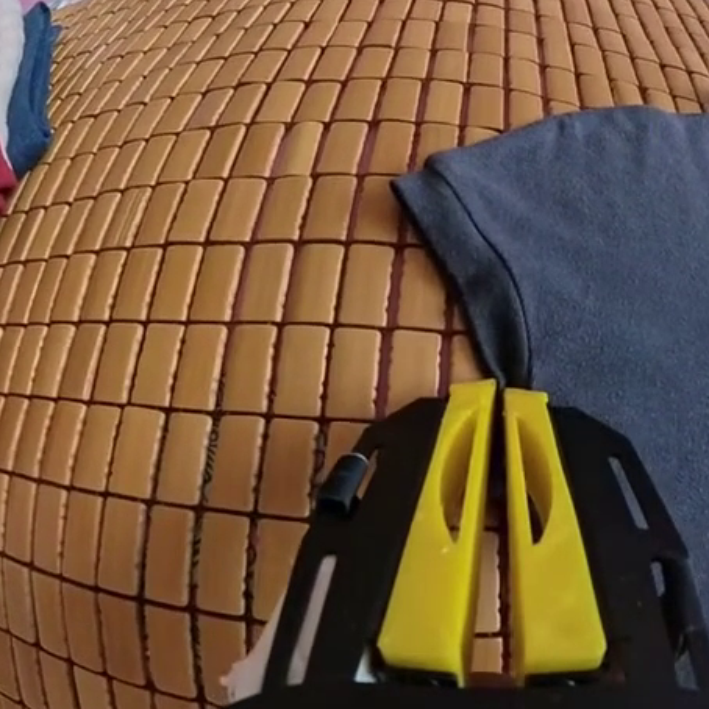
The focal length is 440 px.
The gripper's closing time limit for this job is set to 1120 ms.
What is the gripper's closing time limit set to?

1120 ms

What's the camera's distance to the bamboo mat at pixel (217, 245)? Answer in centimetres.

23.9

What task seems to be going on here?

Gripping or folding a garment

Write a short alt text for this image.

Yellow-tipped gripper at the sleeve of a dark gray garment on a tiled mat.

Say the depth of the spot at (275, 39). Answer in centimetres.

30.8

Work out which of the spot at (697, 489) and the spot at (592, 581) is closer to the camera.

spot at (592, 581)

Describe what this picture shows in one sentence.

A black gripper with yellow fingertips is at the edge of a dark gray garment lying on a mat of brown rectangular tiles, with more fabric at the upper left.

